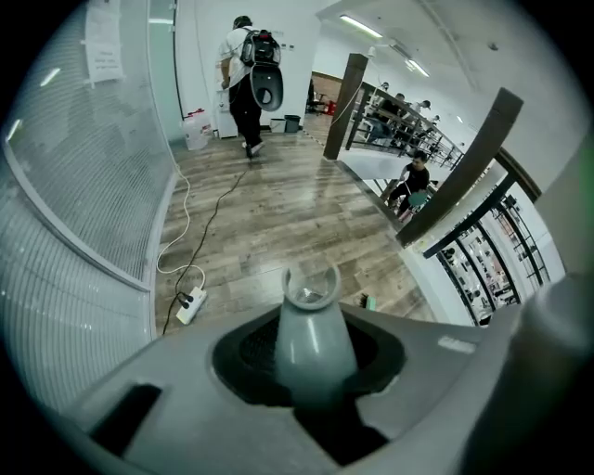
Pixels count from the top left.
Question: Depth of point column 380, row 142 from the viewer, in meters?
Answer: About 2.809 m.

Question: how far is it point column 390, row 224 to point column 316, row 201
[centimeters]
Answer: About 75.1 cm.

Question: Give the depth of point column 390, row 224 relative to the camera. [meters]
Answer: About 1.225 m.

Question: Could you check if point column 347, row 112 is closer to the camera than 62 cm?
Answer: No.

